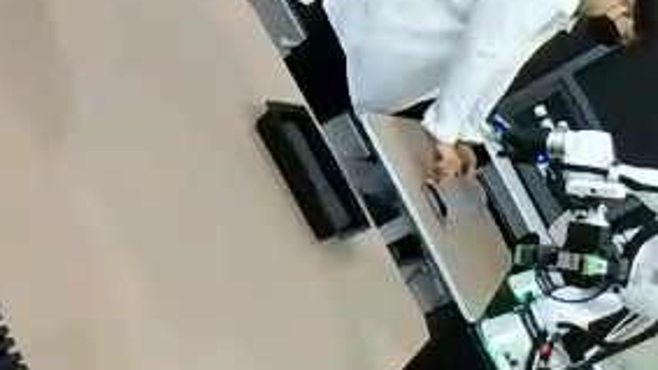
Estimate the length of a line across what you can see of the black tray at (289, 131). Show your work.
Actual size ≈ 18.7 cm
Opposite edges: (273, 103), (347, 235)
Apparent size = √((347 - 273)² + (235 - 103)²) = 151 px
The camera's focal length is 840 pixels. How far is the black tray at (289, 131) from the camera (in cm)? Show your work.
Distance = focal length × actual size / apparent size = 840 × 18.7 / 151 = 104.0 cm
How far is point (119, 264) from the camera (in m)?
0.60
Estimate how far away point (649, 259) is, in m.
1.12
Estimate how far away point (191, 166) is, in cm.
78.0
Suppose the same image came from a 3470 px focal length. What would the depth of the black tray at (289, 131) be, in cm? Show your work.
Distance = focal length × actual size / apparent size = 3470 × 18.7 / 151 = 429.7 cm
